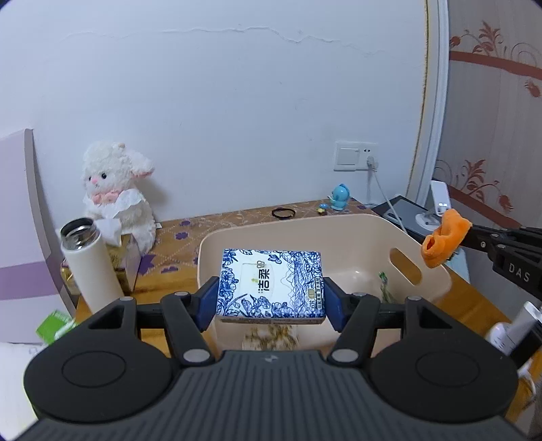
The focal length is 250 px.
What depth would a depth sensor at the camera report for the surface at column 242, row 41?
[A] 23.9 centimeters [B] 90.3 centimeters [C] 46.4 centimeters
[C]

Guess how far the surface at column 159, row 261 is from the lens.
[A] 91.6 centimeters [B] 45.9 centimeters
[B]

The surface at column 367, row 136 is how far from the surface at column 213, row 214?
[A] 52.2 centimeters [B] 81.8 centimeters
[A]

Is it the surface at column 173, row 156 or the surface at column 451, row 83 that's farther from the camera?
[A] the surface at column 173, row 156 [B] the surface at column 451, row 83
[B]

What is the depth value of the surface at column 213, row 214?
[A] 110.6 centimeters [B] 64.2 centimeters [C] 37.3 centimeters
[B]

